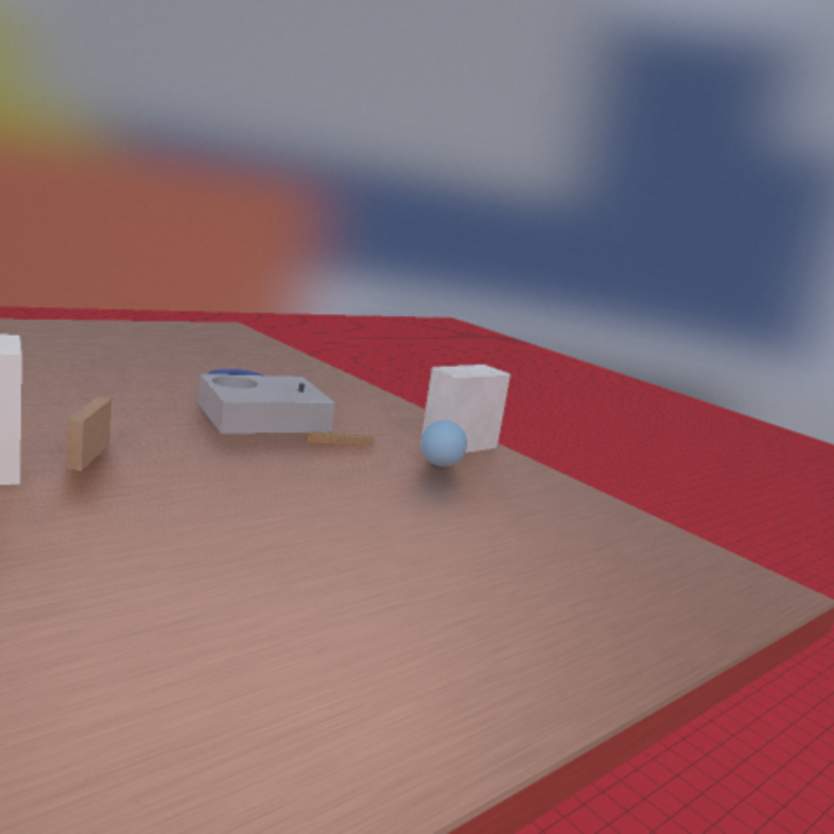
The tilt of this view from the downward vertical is 74°.
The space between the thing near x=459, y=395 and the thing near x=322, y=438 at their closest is 53 millimeters.
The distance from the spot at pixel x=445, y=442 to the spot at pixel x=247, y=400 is 198 millimeters.
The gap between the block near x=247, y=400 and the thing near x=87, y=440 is 106 millimeters.
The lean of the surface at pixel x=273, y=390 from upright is 90°.
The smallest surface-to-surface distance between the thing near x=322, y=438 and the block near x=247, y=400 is 19 millimeters.
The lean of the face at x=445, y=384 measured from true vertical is 1°.
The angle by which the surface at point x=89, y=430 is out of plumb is 0°.
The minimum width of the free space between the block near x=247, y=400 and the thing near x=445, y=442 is 104 millimeters.
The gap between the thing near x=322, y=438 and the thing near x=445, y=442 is 53 millimeters.
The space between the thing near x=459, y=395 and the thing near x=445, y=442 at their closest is 6 millimeters.
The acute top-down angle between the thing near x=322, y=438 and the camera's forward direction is 75°.
